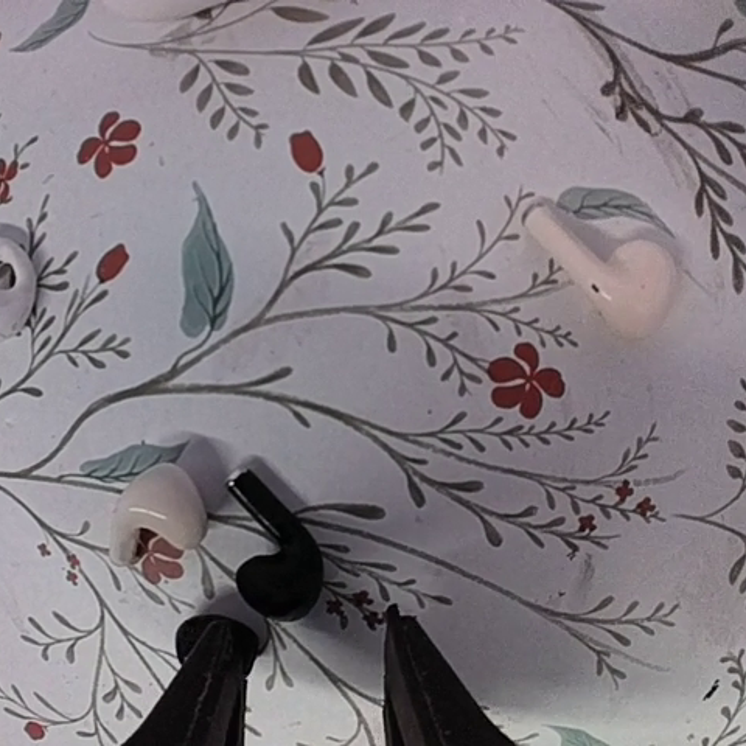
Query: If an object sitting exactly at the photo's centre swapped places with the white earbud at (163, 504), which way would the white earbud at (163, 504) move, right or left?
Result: Right
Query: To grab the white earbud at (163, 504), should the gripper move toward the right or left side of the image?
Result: Left
